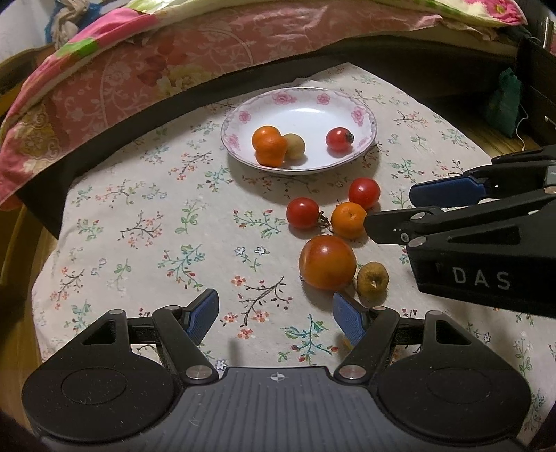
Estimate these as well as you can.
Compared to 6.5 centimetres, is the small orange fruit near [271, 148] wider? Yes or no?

no

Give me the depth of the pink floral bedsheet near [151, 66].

29.0 centimetres.

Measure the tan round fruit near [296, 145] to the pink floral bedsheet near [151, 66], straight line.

25.7 centimetres

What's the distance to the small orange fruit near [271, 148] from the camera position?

Approximately 24.1 centimetres.

